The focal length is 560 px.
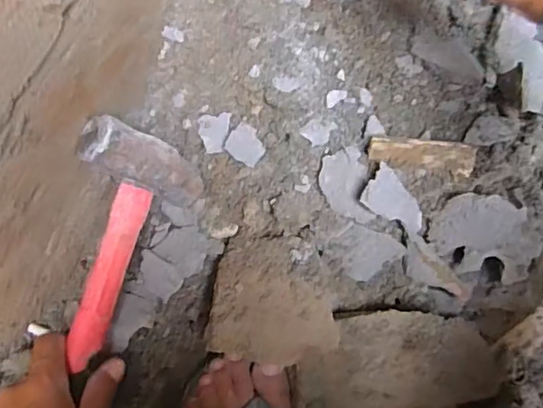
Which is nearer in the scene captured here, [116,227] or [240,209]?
[116,227]

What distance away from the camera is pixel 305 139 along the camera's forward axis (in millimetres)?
494

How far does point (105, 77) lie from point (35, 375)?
0.741 feet

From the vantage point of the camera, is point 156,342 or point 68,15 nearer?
point 68,15

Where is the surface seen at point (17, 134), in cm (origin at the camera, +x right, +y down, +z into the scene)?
(-16.9, -4.6, 37.6)

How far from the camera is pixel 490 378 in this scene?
52.1cm

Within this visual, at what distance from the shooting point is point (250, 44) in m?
0.49

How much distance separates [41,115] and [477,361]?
0.43 m

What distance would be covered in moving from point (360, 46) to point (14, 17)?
12.46 inches

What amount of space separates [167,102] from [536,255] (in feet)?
1.18

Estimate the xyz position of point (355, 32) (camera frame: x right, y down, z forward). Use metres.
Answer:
(0.081, -0.165, 0.529)

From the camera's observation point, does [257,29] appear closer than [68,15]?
No

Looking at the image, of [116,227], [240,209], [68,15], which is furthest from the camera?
[240,209]

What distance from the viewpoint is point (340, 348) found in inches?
19.05

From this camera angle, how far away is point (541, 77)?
1.636ft

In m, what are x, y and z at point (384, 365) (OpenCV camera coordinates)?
(0.101, 0.143, 0.493)

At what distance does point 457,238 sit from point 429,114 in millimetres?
123

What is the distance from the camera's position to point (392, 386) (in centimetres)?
49.4

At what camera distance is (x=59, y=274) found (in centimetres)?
51.4

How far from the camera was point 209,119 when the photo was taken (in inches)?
19.69

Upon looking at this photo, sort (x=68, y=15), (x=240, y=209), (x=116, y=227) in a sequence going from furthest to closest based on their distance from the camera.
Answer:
(x=240, y=209) → (x=116, y=227) → (x=68, y=15)

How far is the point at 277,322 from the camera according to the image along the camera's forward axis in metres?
0.46

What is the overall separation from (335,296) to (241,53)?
0.776 ft
